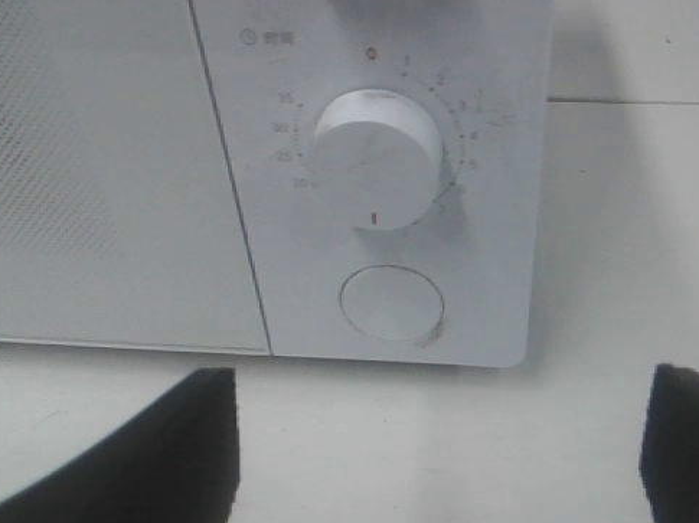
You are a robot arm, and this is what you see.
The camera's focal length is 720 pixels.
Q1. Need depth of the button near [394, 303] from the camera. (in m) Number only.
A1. 0.245

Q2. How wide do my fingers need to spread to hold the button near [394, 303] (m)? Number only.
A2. 0.036

